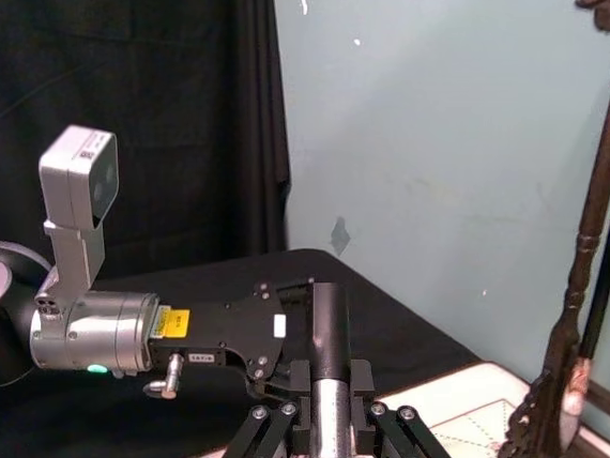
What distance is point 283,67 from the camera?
0.859 meters

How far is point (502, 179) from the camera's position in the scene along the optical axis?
439 mm

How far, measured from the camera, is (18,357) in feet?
1.008

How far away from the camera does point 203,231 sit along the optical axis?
944 millimetres

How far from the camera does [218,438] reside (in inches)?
14.87

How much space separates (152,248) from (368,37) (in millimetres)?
595

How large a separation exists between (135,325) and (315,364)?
197 mm

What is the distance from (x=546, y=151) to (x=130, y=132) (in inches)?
27.67

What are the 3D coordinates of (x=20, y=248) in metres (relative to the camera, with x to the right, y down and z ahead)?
(-0.232, 0.016, 0.345)

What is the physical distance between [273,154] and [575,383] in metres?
0.713

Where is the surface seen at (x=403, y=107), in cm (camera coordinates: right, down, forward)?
(13.3, -16.3, 56.4)

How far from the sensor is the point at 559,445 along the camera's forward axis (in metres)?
0.294

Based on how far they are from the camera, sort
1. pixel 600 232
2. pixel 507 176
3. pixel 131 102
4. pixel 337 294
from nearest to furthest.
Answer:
pixel 337 294 → pixel 600 232 → pixel 507 176 → pixel 131 102

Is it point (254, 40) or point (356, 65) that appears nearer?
point (356, 65)

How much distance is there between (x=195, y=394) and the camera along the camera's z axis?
16.83 inches

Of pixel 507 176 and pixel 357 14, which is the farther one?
pixel 357 14

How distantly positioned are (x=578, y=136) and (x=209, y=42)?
0.695 metres

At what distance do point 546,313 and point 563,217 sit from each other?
0.099 m

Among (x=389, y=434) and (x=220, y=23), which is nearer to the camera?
(x=389, y=434)

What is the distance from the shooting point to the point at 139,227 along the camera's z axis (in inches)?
34.10

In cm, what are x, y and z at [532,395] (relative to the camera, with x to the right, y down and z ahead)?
(17.2, 12.6, 30.9)

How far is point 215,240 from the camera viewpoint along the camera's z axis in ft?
3.168

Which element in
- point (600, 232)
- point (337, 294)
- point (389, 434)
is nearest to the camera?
point (389, 434)
